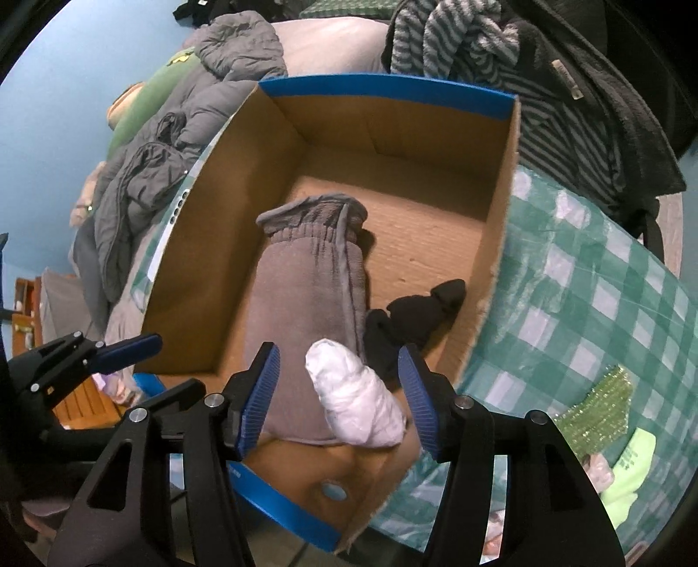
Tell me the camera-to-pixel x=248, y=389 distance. It's about 0.082 m away.
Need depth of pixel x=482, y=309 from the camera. Approximately 0.103 m.
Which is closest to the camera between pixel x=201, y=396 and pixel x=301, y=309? Pixel x=201, y=396 is the nearer one.
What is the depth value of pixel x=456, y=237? Looks like 0.218 m.
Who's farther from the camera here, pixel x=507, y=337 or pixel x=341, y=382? Pixel x=507, y=337, it's more distant.
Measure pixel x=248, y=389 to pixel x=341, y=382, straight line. Roughly 0.089 m in a straight line.
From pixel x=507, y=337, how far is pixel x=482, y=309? Straight line: 0.123 m.
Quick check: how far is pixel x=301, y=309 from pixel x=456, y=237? I'd say 0.145 m.
